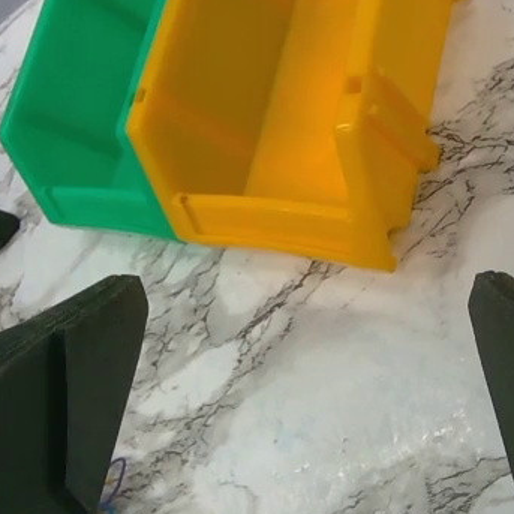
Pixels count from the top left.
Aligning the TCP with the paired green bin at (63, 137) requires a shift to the left.
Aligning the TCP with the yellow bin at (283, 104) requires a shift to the left.
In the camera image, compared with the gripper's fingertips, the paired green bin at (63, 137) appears higher.
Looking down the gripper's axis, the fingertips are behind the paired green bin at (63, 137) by 19cm.
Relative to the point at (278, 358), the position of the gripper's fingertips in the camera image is higher.
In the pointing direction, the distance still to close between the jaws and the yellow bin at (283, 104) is 17cm.
